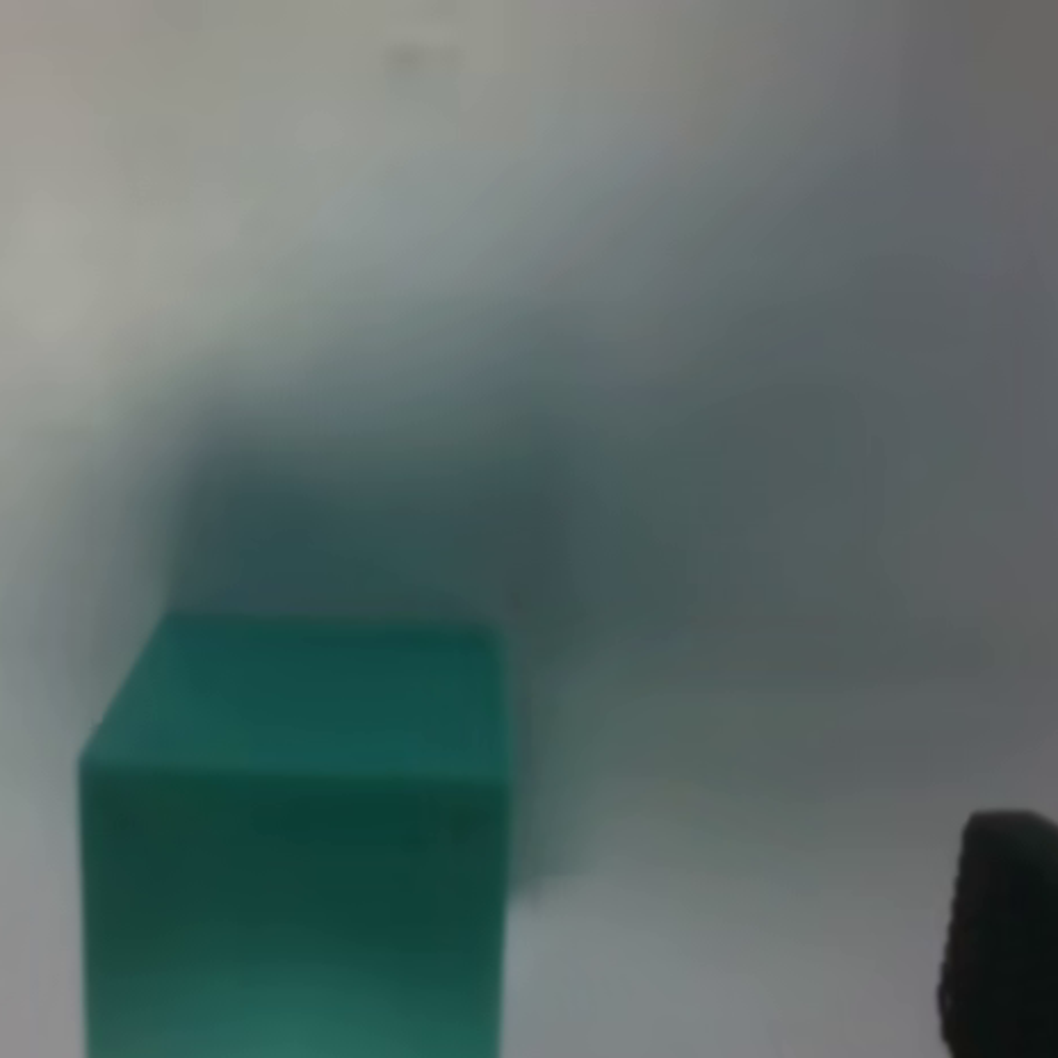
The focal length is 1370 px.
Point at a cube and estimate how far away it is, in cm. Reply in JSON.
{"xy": [297, 856], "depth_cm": 13.1}
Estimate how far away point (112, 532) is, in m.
0.163
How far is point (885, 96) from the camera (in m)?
0.145
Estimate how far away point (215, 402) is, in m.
0.158
